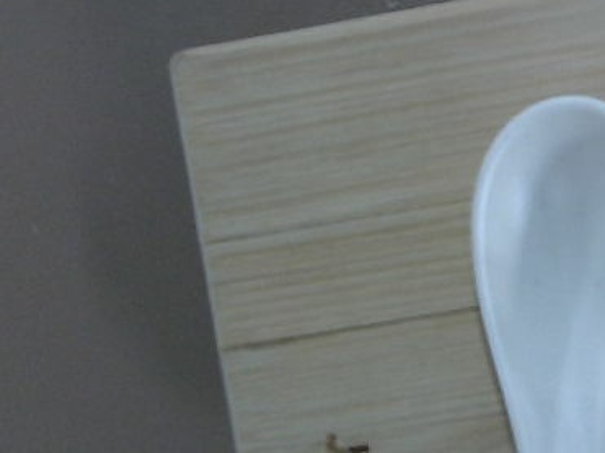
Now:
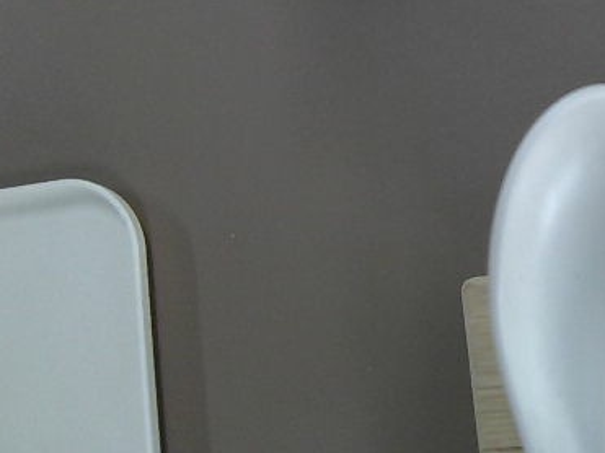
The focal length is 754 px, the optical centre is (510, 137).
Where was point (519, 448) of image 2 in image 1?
[291, 346]
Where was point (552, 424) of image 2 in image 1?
moved
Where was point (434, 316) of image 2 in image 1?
[142, 129]
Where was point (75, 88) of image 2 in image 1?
out of view
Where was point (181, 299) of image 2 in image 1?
out of view
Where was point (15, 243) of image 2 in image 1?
out of view
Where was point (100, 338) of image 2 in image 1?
out of view
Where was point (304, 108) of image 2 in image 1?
out of view
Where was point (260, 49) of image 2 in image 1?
out of view
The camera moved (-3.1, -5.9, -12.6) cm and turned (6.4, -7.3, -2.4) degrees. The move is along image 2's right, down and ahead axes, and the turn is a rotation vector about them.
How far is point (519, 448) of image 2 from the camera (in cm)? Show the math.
In image 1: (291, 346)
Lens distortion: small
Corrected for the turn = (291, 346) rotated by (-6.4, 7.3, 2.4) degrees = (376, 425)
Shift in x = 376 - 519 = -143 px
Pixels from centre = 376 - 510 = -134 px
Depth = (focal length × move right - pixels from centre × move ahead) / shift = (754 × (-3.1) - (-134) × (-12.6)) / (-143) = (-2337.4 - 1688.4) / (-143) = -4025.8 / (-143) = 28.2 cm
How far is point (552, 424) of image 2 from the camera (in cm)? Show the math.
In image 1: it moved, so can't triangulate
Depth ≈ 15.1 cm
